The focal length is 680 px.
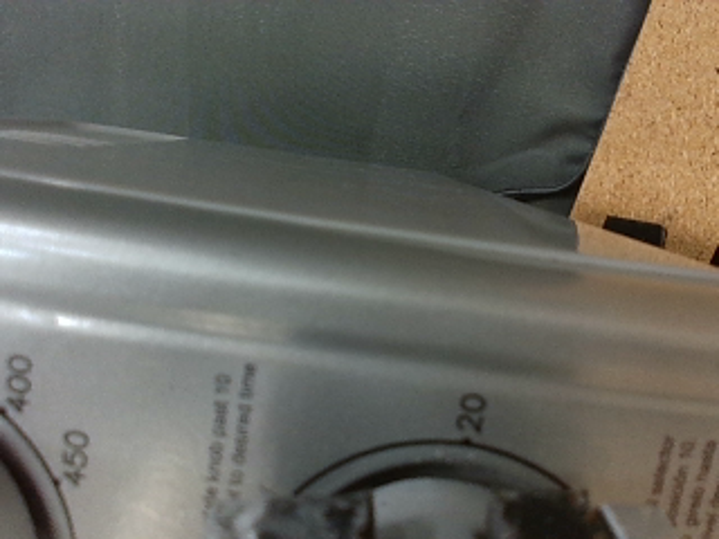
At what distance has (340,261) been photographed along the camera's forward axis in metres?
0.072

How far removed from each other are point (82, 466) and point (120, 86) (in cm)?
30.0

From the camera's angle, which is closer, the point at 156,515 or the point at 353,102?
the point at 156,515

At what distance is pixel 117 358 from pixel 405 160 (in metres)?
0.282

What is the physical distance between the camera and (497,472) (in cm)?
7.3

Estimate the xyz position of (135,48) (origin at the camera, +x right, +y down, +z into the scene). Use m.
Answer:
(-0.112, -0.104, 0.328)

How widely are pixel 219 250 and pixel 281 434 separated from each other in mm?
20

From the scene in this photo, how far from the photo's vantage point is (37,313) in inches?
2.77

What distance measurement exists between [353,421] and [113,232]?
0.032m

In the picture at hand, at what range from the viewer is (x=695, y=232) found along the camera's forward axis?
0.762 ft

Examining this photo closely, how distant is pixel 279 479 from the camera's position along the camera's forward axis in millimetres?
73

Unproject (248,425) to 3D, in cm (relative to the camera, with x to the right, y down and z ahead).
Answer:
(-1.3, 1.6, 7.2)

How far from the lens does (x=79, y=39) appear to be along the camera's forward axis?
329 mm

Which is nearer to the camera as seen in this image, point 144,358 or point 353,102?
point 144,358

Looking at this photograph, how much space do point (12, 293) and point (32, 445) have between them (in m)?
0.016

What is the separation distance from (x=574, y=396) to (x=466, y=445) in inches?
0.48

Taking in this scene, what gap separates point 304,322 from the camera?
0.230ft

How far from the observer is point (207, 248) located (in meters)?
0.071

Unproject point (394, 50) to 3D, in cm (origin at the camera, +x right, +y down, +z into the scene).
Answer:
(1.1, -10.0, 31.6)

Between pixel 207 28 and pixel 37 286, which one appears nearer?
pixel 37 286

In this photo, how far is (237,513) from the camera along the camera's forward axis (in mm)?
74
